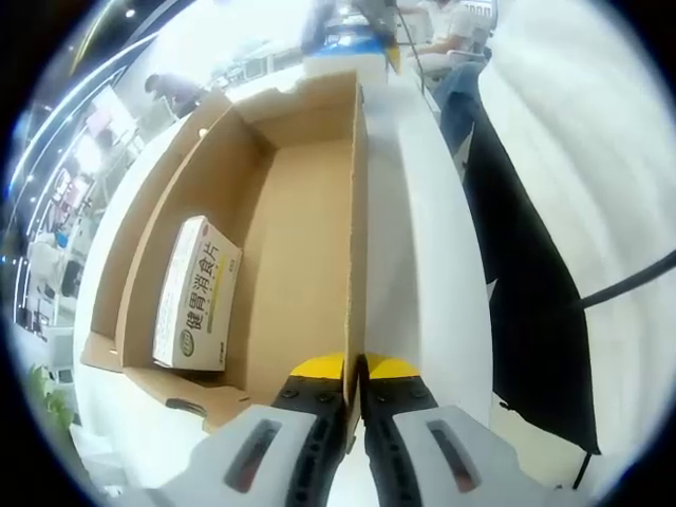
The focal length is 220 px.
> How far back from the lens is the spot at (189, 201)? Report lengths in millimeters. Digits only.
157
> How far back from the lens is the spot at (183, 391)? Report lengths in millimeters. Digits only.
86
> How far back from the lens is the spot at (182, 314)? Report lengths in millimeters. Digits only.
119
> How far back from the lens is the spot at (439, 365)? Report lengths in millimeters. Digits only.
137
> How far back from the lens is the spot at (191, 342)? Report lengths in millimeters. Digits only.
123
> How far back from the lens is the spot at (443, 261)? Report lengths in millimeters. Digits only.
170
